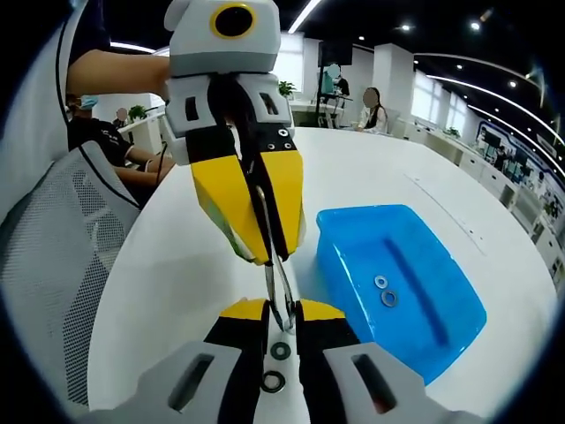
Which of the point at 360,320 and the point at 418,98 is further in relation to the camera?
the point at 418,98

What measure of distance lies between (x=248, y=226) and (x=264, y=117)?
0.064m

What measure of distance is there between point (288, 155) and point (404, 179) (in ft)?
1.348

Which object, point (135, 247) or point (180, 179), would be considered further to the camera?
point (180, 179)

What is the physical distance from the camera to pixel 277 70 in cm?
320.8

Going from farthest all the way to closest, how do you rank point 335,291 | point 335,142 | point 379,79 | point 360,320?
point 379,79
point 335,142
point 335,291
point 360,320

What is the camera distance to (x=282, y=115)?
0.098 metres

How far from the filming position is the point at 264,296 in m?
0.156

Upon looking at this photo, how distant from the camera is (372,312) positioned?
139mm

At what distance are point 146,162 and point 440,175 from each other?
1170 mm

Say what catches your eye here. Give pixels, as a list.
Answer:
- tweezers [286,286]

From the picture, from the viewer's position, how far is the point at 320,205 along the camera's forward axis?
271mm

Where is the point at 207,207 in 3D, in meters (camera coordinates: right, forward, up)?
(-0.033, 0.076, 0.004)

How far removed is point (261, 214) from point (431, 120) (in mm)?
6150

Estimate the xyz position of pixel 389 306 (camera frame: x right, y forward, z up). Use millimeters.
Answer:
(99, 141, -86)

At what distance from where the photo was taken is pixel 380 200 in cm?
29.4

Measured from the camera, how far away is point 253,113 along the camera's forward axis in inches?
3.65

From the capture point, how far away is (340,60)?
50.09 inches
